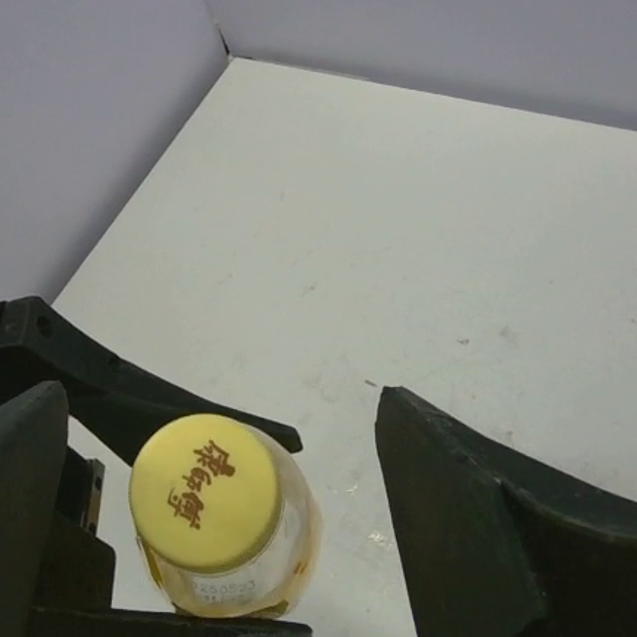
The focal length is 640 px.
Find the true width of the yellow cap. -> Roughly 3.7 cm.
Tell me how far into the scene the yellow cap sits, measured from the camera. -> Roughly 15.4 cm.
